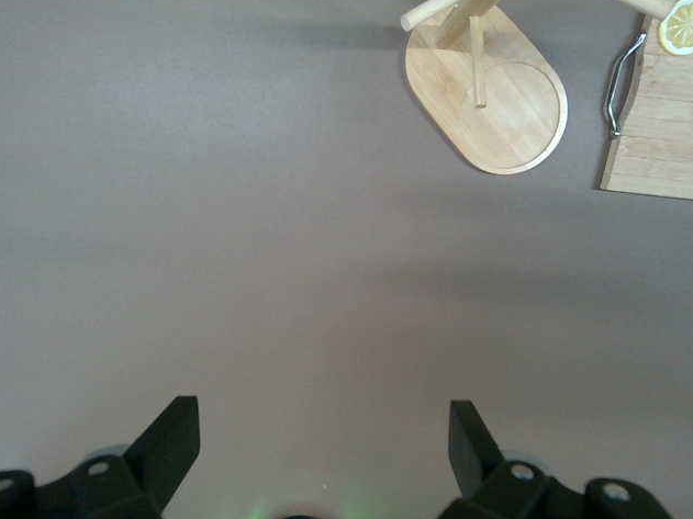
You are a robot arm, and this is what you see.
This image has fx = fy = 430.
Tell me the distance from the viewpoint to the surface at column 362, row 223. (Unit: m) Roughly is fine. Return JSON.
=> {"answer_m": 0.55}
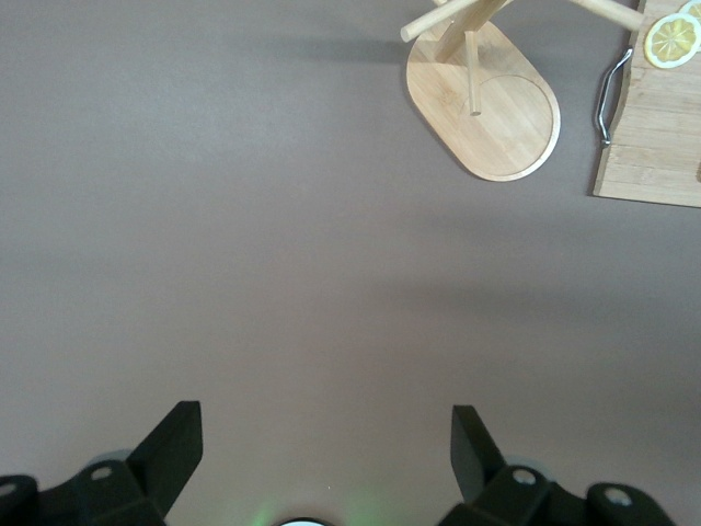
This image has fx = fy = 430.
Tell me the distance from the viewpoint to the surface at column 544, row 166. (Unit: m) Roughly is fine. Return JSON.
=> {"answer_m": 0.55}
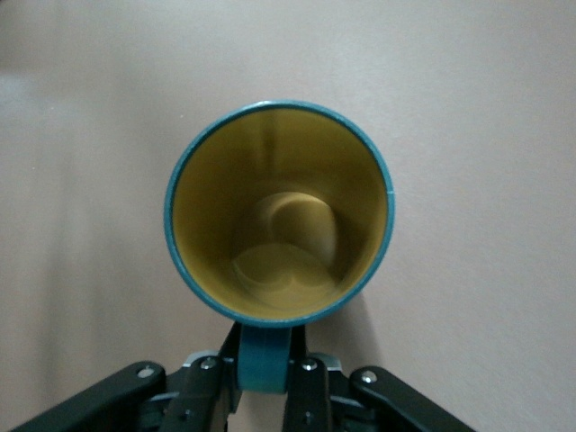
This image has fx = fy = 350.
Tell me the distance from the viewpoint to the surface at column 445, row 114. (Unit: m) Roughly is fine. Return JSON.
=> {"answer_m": 0.24}
